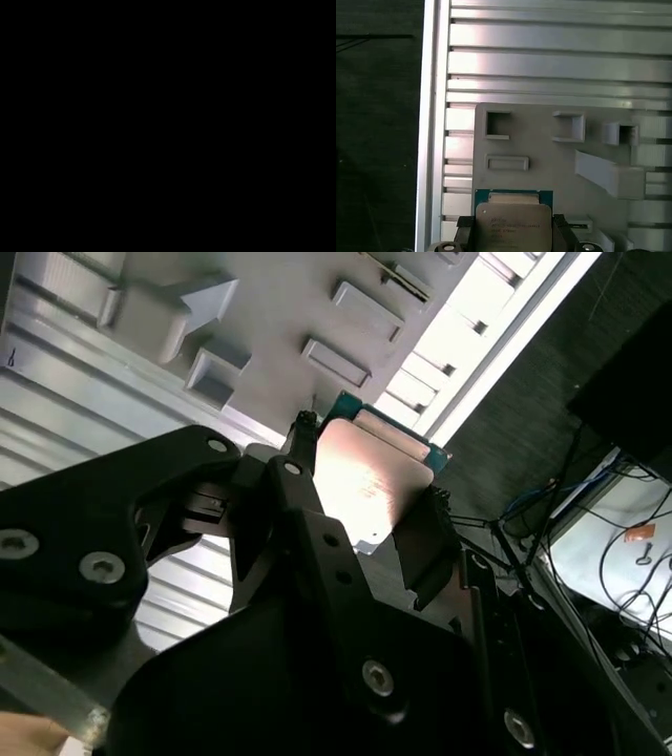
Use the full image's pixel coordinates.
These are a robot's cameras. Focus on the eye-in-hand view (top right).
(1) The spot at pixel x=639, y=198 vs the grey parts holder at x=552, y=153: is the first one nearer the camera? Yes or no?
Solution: yes
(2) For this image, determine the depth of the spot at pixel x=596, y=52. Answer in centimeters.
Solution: 38.3 centimeters
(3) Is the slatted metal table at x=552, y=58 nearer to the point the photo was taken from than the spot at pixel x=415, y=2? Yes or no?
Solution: yes
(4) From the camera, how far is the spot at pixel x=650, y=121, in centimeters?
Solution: 38.3 centimeters
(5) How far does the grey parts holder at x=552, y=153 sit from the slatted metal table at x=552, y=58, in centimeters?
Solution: 13.4 centimeters
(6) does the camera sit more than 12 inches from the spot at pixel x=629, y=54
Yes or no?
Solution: yes
